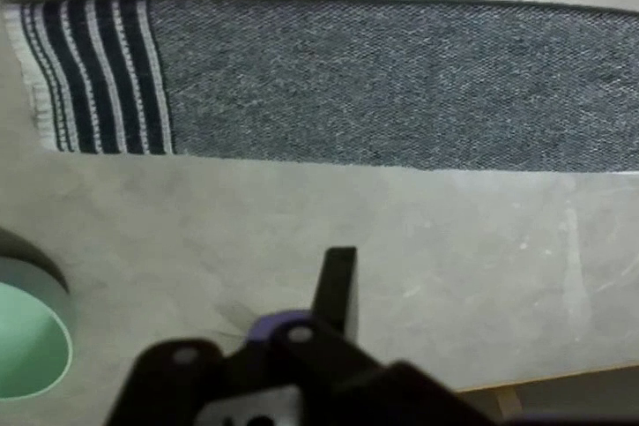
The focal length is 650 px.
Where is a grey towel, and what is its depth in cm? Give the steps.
Position in the image: (293, 78)
Endpoints: (401, 166), (405, 0)
Span in pixels = sqrt((405 - 401)**2 + (166 - 0)**2) = 166 px
True span ~ 15.1 cm
Distance from the camera = focal length * true span / span in pixels = 650 * 15.1 / 166 = 59.1 cm
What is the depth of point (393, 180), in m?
0.64
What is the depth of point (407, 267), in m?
0.70
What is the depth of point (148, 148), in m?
0.58
